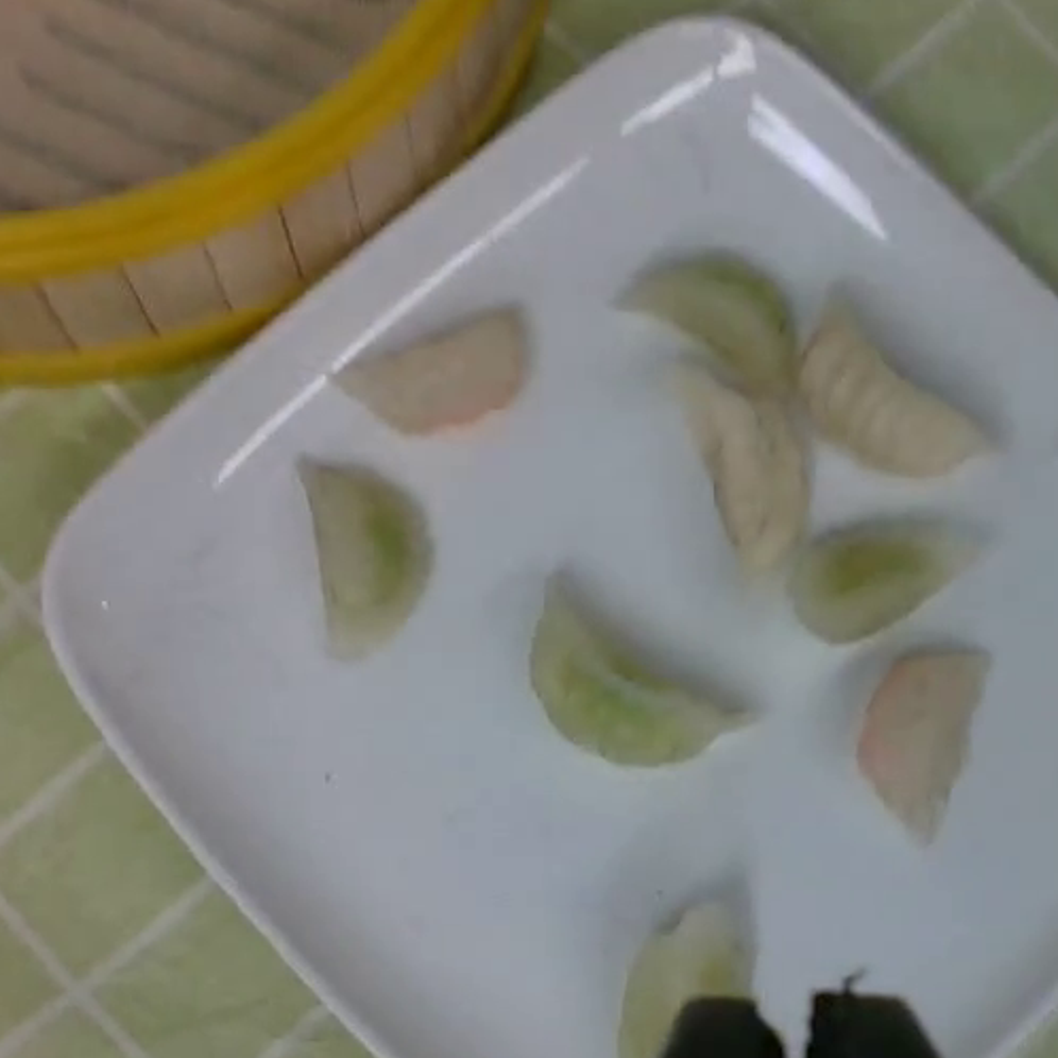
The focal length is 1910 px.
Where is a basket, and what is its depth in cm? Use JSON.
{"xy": [92, 287], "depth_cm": 41.4}
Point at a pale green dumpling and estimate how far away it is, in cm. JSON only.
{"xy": [629, 717], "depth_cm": 43.8}
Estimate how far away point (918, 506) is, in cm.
46.8
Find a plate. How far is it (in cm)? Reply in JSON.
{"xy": [459, 865], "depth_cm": 44.0}
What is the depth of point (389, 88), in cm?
41.5
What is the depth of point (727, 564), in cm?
45.9
